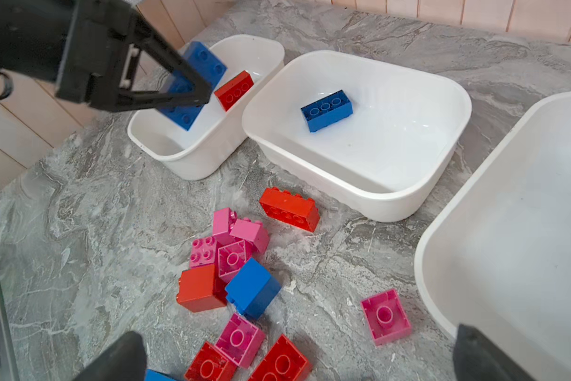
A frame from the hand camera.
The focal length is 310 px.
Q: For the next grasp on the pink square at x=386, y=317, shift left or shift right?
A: right
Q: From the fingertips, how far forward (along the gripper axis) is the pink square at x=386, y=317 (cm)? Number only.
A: 12.3
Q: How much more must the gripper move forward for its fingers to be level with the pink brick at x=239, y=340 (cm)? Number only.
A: 13.0
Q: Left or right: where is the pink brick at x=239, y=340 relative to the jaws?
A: left
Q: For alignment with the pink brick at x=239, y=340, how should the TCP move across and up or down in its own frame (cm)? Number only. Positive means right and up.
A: -4.7, -17.6
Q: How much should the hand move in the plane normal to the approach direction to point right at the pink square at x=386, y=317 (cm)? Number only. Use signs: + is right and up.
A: 8.2, -14.0
